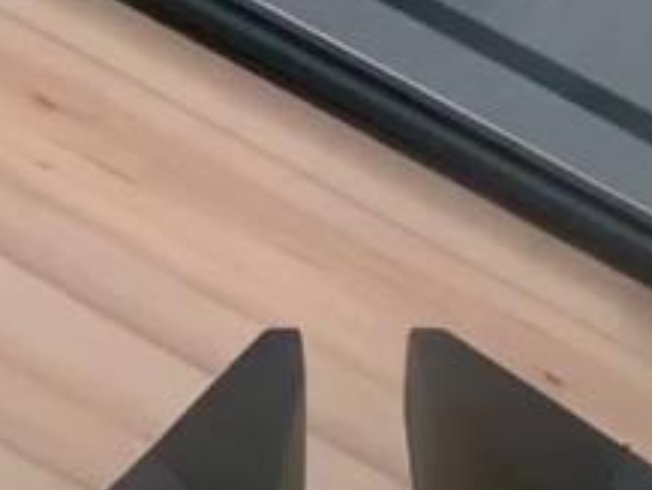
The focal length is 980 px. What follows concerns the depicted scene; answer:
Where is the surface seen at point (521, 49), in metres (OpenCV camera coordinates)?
(0.348, -0.352, 1.749)

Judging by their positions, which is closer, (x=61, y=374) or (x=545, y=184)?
(x=61, y=374)

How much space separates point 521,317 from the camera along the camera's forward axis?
0.40m

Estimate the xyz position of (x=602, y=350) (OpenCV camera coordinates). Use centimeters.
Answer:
(11.1, 4.2, 40.2)

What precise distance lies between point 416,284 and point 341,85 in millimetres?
93

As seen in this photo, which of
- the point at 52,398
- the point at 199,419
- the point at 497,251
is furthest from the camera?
the point at 497,251

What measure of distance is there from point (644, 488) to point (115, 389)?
10.99 inches

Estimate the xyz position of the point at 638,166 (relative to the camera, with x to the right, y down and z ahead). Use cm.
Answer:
(53.4, -13.6, 169.4)

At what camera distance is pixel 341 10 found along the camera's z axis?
5.470 feet

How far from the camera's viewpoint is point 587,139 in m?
1.69

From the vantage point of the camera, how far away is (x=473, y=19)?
1752 mm

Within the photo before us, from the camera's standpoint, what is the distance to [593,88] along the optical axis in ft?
5.76

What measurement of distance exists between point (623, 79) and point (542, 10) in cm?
19.6

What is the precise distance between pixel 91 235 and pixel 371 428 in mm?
124

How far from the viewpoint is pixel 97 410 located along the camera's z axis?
32.6cm

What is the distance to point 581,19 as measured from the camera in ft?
6.04

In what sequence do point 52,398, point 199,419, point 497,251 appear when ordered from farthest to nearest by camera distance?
point 497,251, point 52,398, point 199,419

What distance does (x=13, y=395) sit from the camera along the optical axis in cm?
32.0

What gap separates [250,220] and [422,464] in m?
0.29

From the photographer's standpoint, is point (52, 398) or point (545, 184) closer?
point (52, 398)

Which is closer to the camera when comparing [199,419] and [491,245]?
[199,419]

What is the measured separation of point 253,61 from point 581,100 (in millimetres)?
1413

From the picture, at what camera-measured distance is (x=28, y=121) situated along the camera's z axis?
374 mm
